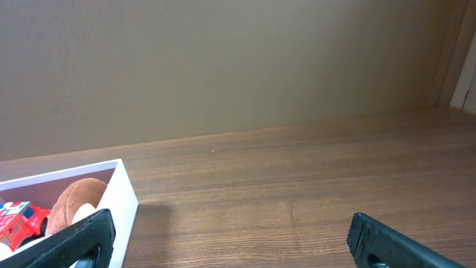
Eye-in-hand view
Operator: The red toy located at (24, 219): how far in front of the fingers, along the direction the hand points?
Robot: around 17.4 centimeters
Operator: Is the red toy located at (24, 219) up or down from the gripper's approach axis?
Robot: down
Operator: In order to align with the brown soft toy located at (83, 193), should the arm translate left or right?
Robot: left
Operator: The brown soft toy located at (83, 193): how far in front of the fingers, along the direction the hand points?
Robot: around 18.6 centimeters
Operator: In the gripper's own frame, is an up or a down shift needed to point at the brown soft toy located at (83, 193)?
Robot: down
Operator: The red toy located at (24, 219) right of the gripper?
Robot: no
